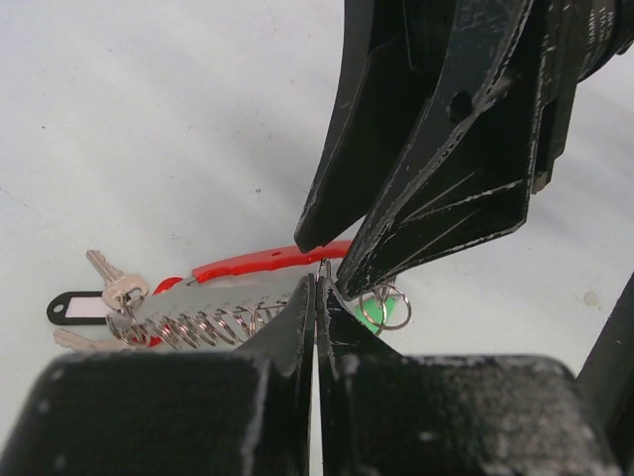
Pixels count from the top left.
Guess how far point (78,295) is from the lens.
24 centimeters
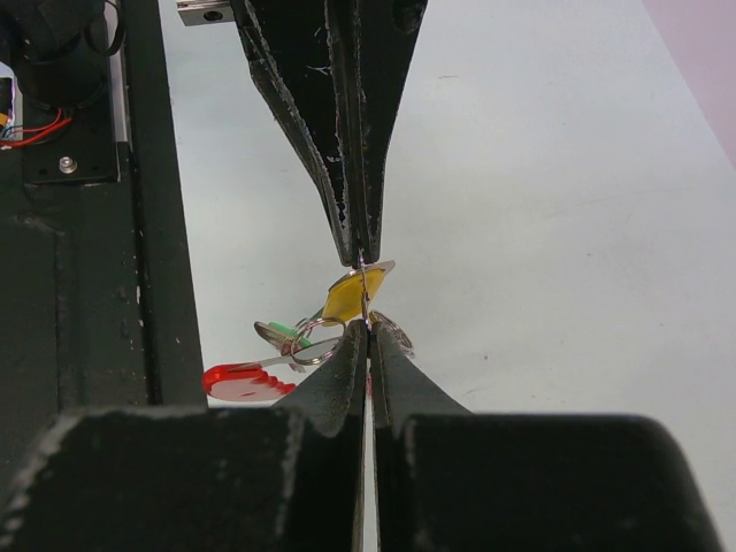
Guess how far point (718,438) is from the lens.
44 centimeters
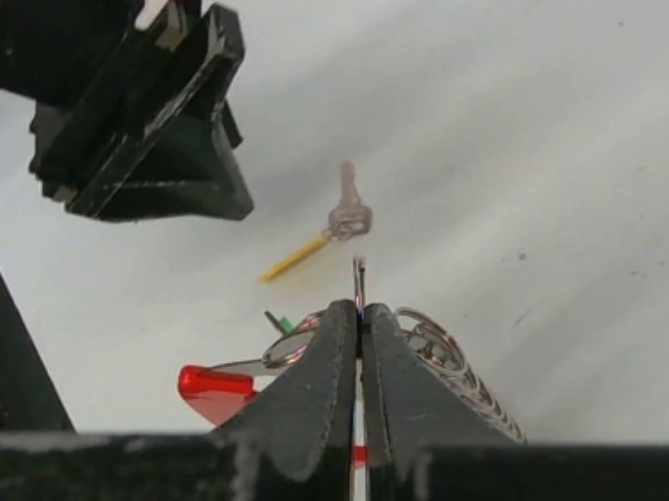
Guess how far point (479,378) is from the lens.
34 centimeters
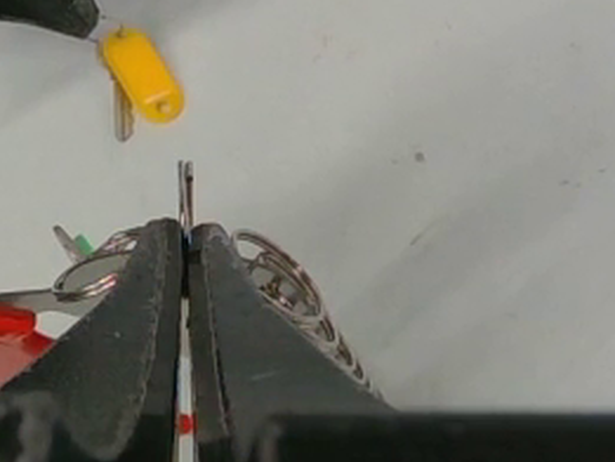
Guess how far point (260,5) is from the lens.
42 centimeters
